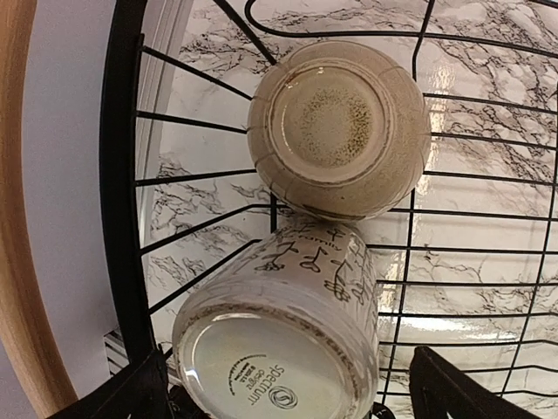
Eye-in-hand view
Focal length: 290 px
Compute the norm of the vector from the spot at column 303, row 138 to the spot at column 459, row 115. (Unit: cm) Digits only.
=> 13.8
Can you measure the spot at column 425, row 149 to the spot at column 370, row 127? (Unit: cm) Digits only.
=> 4.0
Camera distance of the spot at column 459, row 115? (Unit: cm) Digits only.
=> 18.5
